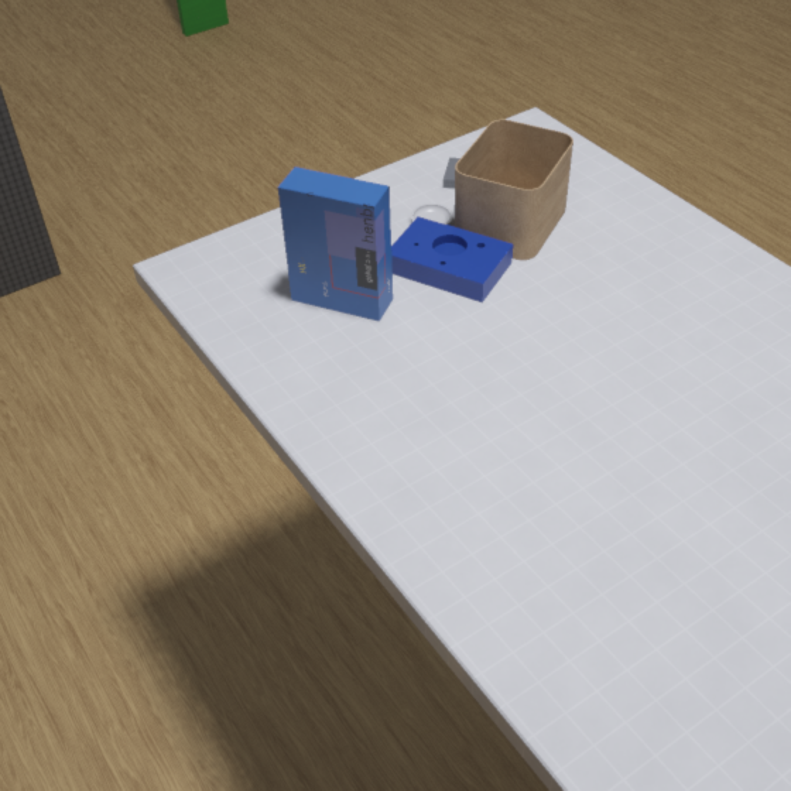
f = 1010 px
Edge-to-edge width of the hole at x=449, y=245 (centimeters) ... 4.3 cm
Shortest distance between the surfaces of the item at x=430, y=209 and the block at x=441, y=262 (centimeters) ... 0.7 cm
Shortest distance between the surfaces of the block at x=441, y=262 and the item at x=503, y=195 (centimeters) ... 0.6 cm
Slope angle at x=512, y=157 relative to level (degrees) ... 90°
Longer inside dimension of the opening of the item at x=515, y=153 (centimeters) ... 13.7 cm
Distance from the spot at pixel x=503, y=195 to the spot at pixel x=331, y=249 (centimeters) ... 22.5 cm
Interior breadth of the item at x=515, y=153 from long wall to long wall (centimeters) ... 10.9 cm
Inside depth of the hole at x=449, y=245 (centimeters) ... 1.3 cm
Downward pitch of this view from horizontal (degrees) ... 45°
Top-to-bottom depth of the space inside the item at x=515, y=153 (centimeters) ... 10.1 cm
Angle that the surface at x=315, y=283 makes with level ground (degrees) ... 90°
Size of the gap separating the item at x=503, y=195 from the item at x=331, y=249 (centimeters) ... 13.8 cm
